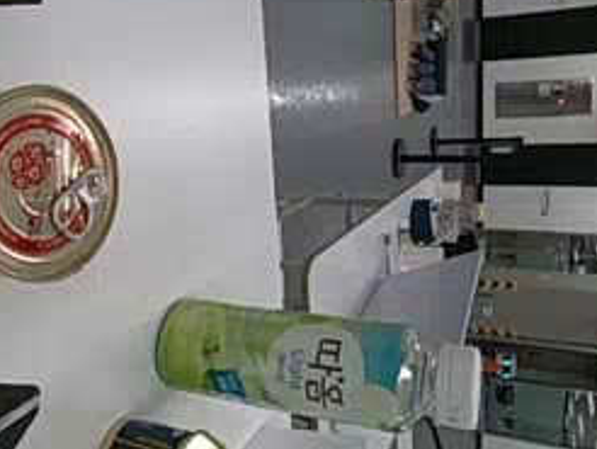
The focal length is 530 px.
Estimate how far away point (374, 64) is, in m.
3.824
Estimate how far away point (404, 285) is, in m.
1.086
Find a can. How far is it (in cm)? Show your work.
Position in the image: (8, 163)
Edges: (10, 91), (10, 275)
Size in pixels = 275 - 91 = 184 px
True size ≈ 6.8 cm
Distance = focal length · true size / size in pixels = 530 · 6.8 / 184 = 19.6 cm
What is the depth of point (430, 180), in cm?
164.1
